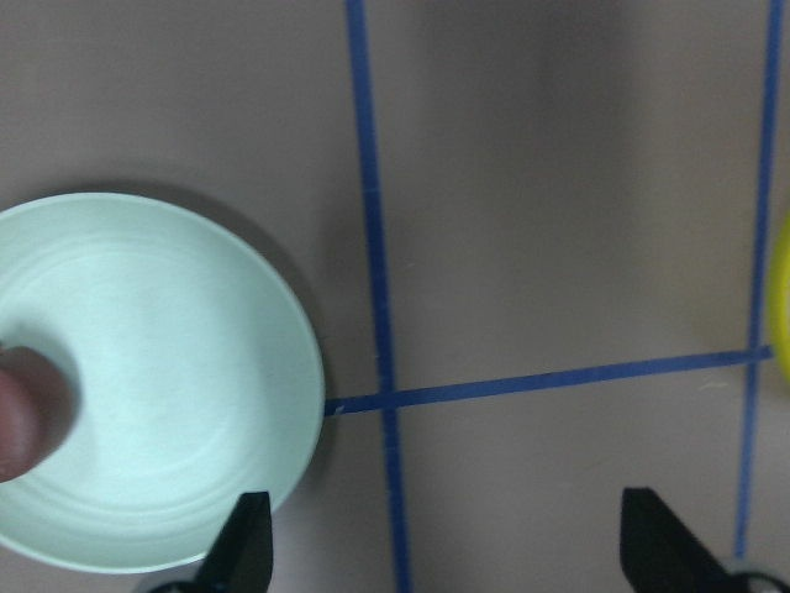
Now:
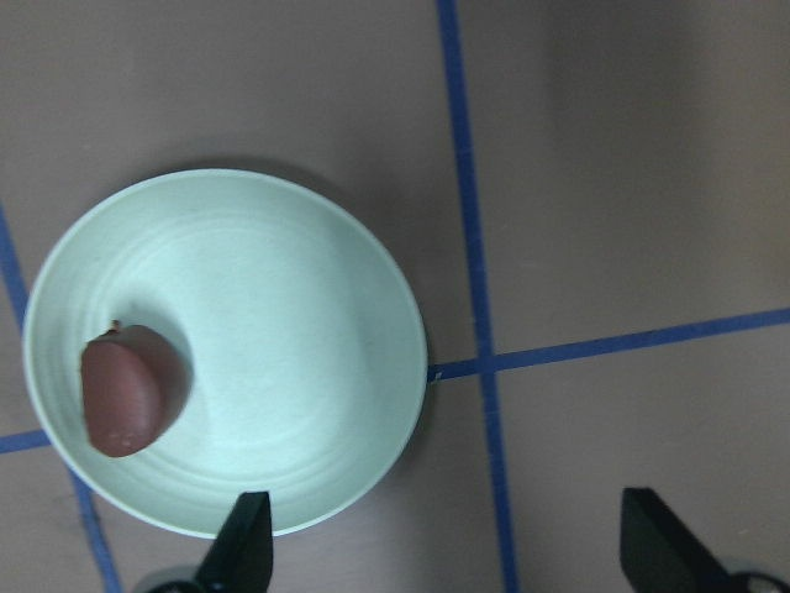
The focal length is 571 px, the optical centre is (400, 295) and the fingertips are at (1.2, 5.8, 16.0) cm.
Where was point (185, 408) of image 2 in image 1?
[70, 435]
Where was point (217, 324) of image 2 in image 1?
[111, 349]
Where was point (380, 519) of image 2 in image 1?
[274, 554]
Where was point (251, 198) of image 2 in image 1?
[151, 224]
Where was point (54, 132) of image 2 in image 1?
out of view
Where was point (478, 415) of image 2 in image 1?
[378, 451]
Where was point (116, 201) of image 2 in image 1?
[5, 219]
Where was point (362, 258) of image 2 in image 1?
[262, 290]
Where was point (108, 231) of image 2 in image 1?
out of view
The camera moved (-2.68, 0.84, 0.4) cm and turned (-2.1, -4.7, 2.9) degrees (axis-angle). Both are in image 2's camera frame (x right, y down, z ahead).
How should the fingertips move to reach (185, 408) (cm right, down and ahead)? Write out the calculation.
In image 1: (70, 435)
Lens distortion: small
Without the rotation = (70, 435) rotated by (2.1, 4.7, -2.9) degrees = (139, 422)
Shift in x = 139 - 185 = -46 px
Pixels from centre = 139 - 400 = -261 px
Depth = (focal length * move right - pixels from centre * move ahead) / shift = (571 * (-2.68) - (-261) * 0.4) / (-46) = (-1530.28 - (-104.4)) / (-46) = -1425.88 / (-46) = 31.0 cm
Right of the camera = (x - centre x) * depth / focal length = (185 - 400) * 31.0 / 571 = -11.7 cm
Down from the camera = (y - centre y) * depth / focal length = (408 - 295) * 31.0 / 571 = 6.1 cm
From the fingertips = (right, down, depth) - fingertips = (-11.7, 6.1, 31.0) - (1.2, 5.8, 16.0) = (-12.9, 0.3, 15.0) cm
Between the fingers? no
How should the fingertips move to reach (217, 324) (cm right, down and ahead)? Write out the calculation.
In image 1: (111, 349)
Lens distortion: small
Without the rotation = (111, 349) rotated by (2.1, 4.7, -2.9) degrees = (171, 339)
Shift in x = 171 - 217 = -46 px
Pixels from centre = 171 - 400 = -229 px
Depth = (focal length * move right - pixels from centre * move ahead) / shift = (571 * (-2.68) - (-229) * 0.4) / (-46) = (-1530.28 - (-91.6)) / (-46) = -1438.68 / (-46) = 31.3 cm
Right of the camera = (x - centre x) * depth / focal length = (217 - 400) * 31.3 / 571 = -10.0 cm
Down from the camera = (y - centre y) * depth / focal length = (324 - 295) * 31.3 / 571 = 1.6 cm
From the fingertips = (right, down, depth) - fingertips = (-10.0, 1.6, 31.3) - (1.2, 5.8, 16.0) = (-11.2, -4.2, 15.3) cm
Between the fingers? no
